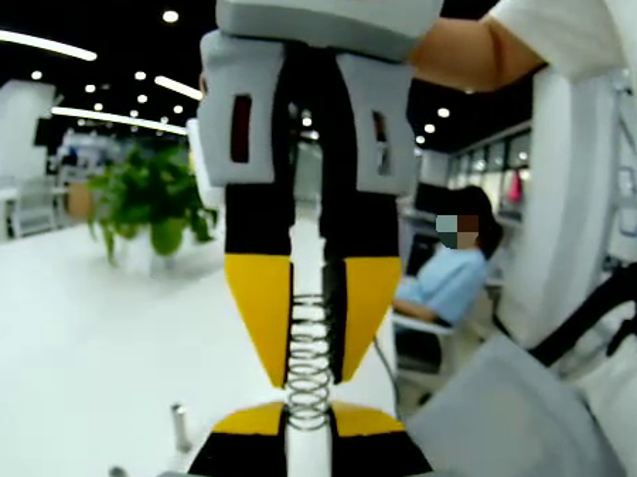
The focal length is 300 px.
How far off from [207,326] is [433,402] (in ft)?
1.188

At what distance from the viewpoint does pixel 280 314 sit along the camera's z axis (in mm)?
91

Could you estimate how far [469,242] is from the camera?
106.8cm

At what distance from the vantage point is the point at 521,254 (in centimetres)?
224.3

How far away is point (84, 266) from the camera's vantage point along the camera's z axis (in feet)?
1.899

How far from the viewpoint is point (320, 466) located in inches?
8.98

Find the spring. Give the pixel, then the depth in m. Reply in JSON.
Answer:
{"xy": [307, 357], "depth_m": 0.099}

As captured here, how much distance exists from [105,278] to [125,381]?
373 millimetres

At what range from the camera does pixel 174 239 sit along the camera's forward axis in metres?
0.591

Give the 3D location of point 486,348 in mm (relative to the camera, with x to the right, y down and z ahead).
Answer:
(175, 109, 261)

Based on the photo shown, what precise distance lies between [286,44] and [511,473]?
0.313m

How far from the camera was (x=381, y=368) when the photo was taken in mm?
416

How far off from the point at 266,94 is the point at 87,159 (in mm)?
6071

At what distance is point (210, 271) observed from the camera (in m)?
0.712

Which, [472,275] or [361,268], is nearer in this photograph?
[361,268]

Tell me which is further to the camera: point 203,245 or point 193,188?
point 203,245

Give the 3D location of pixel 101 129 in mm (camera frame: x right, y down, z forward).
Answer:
(-4067, -2189, 4370)

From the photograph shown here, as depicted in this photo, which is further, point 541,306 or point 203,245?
point 541,306
